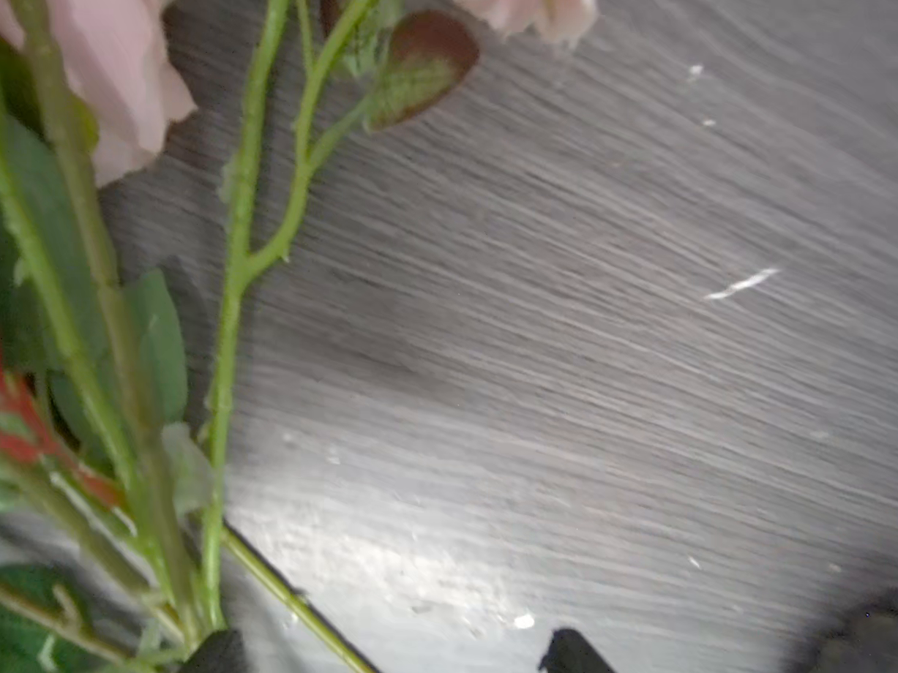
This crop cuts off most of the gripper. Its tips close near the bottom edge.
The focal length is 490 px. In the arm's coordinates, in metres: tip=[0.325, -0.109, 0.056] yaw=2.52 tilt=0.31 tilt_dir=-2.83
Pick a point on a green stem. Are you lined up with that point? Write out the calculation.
Green stem: pixel (247, 554)
Spot straight below the gripper: (352, 535)
Offset right in the image: about -0.029 m
Offset up in the image: about -0.001 m
Image right, in the arm's axes = (cos(yaw), sin(yaw)) = (cos(2.52), sin(2.52)) = (-0.813, 0.582)
Image up, in the arm's axes = (-sin(yaw), cos(yaw)) = (-0.582, -0.813)
Move = offset right * image right + offset up * image up = -0.029 * (-0.813, 0.582) + (-0.001) * (-0.582, -0.813) = (0.024, -0.016) m
New position = tip + move = (0.325, -0.109) + (0.024, -0.016) = (0.349, -0.125) m
Distance to move = sqrt(0.024^2 + (-0.016)^2) = 0.029 m
Lined up (within 0.02 m)? 0.029 >= 0.02, so no
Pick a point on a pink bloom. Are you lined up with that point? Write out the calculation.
Pink bloom: pixel (110, 0)
Spot straight below the gripper: (352, 535)
Offset right in the image: about -0.038 m
Offset up in the image: about 0.102 m
Image right, in the arm's axes = (cos(yaw), sin(yaw)) = (cos(2.52), sin(2.52)) = (-0.813, 0.582)
Image up, in the arm's axes = (-sin(yaw), cos(yaw)) = (-0.582, -0.813)
Move = offset right * image right + offset up * image up = -0.038 * (-0.813, 0.582) + 0.102 * (-0.582, -0.813) = (-0.028, -0.105) m
New position = tip + move = (0.325, -0.109) + (-0.028, -0.105) = (0.297, -0.214) m
Distance to move = sqrt((-0.028)^2 + (-0.105)^2) = 0.109 m
Lined up (within 0.02 m)? 0.109 >= 0.02, so no
